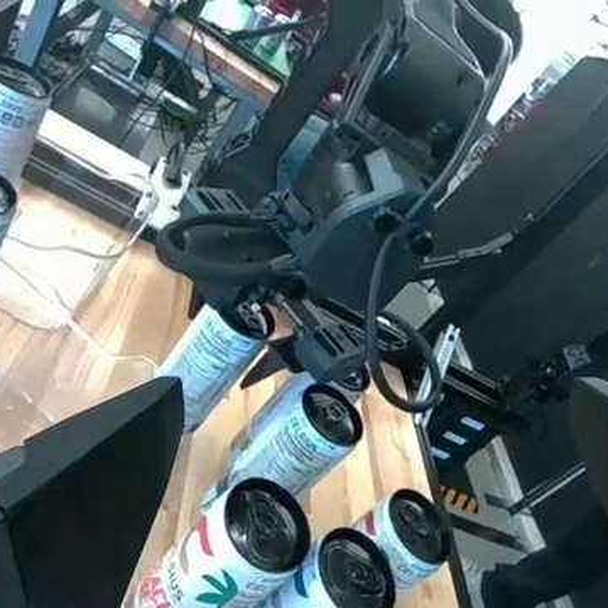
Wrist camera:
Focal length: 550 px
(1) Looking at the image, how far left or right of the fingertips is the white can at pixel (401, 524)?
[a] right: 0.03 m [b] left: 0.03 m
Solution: [a] right: 0.03 m
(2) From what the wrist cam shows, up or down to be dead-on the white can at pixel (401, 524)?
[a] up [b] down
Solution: [b] down
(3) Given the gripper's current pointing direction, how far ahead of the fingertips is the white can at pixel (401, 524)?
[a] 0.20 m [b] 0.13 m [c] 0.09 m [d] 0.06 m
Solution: [a] 0.20 m
